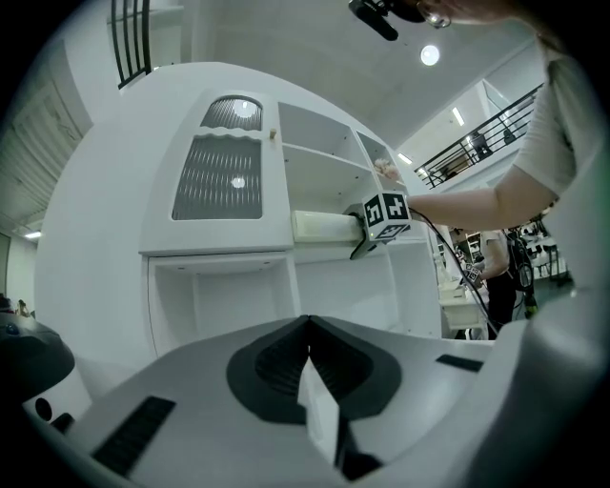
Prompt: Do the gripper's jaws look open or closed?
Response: They look closed

Prompt: What's the depth of the point at column 298, row 161 in this frame? Measure in cm.
Response: 43 cm

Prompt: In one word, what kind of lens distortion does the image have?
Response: Fisheye

Prompt: In this picture, how far from the camera is the white cabinet at column 220, row 256? Measure in cm.
Response: 23 cm

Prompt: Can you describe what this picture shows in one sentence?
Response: A fisheye view from a gripper facing a white cabinet with shelves and a patterned glass door, with a person's arm reaching in from the right beside a cube with black-and-white markers.

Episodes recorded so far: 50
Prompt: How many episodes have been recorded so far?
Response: 50 episodes

Prompt: How far is the point at column 194, row 336 located from the white cabinet at column 220, row 256? Measure in cm.
Response: 30 cm

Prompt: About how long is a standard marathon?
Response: About 42.2 kilometres

